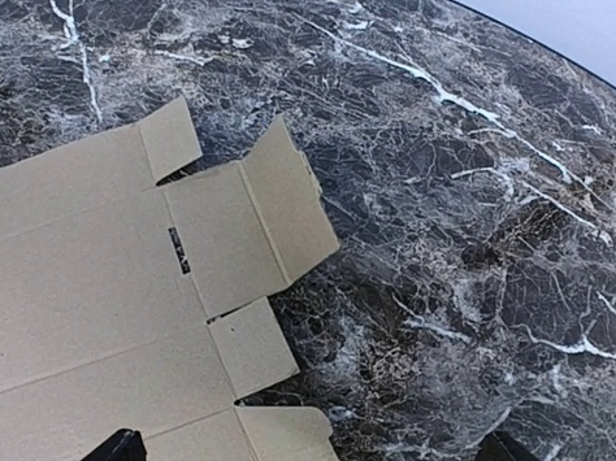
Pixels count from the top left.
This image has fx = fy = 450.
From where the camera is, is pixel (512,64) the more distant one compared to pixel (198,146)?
Yes.
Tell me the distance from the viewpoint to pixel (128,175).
About 27.0 cm.
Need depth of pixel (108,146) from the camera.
Estimated at 27.6 cm.
